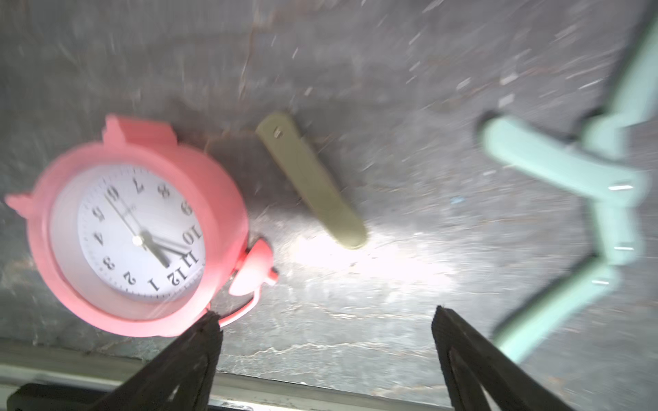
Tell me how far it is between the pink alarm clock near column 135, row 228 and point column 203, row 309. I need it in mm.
Roughly 61mm.
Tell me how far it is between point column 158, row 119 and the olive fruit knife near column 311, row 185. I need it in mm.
Roughly 110mm.
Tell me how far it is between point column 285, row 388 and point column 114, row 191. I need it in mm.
Roughly 183mm.
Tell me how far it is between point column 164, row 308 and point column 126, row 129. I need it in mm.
Roughly 98mm.
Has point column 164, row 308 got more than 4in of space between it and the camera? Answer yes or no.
Yes.
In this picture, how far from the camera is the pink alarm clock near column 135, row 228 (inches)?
Roughly 5.4in.
